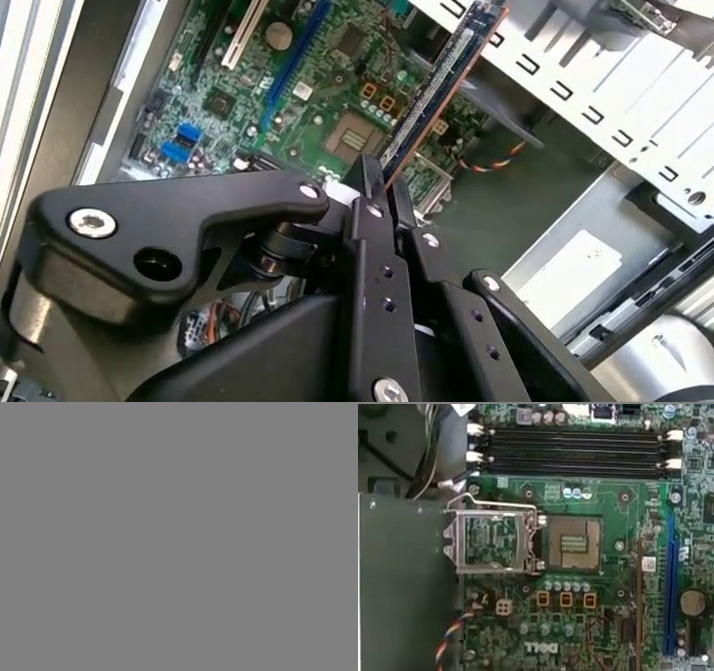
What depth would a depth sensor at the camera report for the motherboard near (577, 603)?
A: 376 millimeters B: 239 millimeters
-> A
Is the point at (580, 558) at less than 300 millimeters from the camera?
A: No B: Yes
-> A
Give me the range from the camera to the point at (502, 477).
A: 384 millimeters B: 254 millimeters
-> A
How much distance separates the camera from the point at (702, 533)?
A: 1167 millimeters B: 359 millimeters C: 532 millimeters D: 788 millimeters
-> B
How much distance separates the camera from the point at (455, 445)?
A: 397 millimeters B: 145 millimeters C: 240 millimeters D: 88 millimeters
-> A
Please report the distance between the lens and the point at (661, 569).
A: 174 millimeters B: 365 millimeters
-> B
